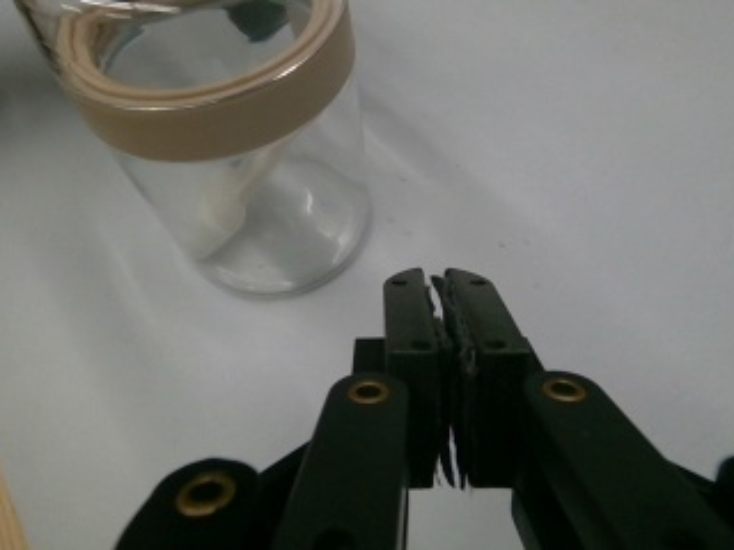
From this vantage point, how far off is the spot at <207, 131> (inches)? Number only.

4.6

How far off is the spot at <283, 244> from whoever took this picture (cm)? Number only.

19.8

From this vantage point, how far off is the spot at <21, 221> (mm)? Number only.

223

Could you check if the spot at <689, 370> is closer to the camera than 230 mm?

Yes.

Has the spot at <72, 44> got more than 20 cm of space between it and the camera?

No.

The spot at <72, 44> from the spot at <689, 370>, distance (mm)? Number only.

210

